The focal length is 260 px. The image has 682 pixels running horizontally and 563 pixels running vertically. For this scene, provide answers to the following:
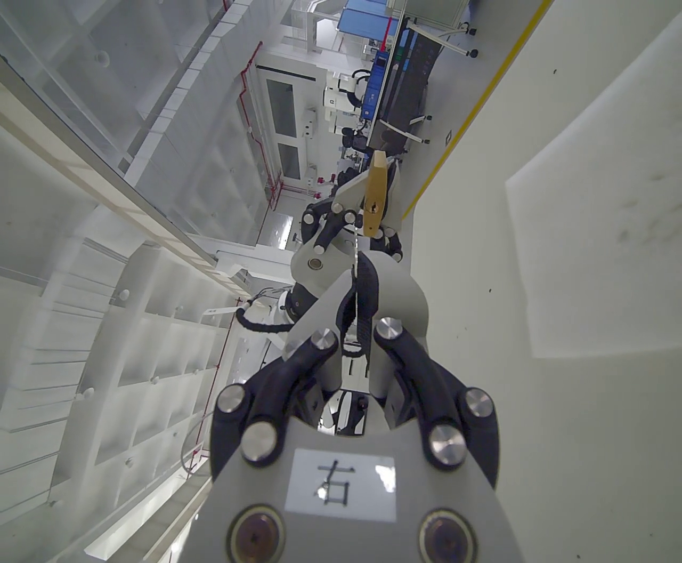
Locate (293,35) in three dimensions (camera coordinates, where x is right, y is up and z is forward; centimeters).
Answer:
(-86.5, 411.2, 432.2)

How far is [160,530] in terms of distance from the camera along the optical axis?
3095 mm

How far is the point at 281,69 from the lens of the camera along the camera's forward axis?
447.0 cm

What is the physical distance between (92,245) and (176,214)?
1.181 metres

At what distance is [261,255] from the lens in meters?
4.350

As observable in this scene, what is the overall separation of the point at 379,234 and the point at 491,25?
2660 millimetres

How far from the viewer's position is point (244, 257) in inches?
169.51

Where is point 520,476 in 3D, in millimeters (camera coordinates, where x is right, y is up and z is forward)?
(156, -183, 210)

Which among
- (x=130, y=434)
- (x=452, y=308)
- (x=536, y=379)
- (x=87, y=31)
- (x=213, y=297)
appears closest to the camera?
(x=536, y=379)

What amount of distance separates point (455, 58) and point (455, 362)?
3.226 meters

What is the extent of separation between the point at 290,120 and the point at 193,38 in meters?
2.332

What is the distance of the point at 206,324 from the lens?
5271 millimetres

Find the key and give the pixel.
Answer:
[356, 250]

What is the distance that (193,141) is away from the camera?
132.10 inches

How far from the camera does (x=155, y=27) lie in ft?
8.946

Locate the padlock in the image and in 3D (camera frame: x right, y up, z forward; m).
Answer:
(376,195), at (0.021, 0.044, 0.153)

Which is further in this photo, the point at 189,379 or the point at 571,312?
the point at 189,379

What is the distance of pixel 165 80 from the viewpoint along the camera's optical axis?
3055 millimetres

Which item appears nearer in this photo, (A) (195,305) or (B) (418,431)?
(B) (418,431)
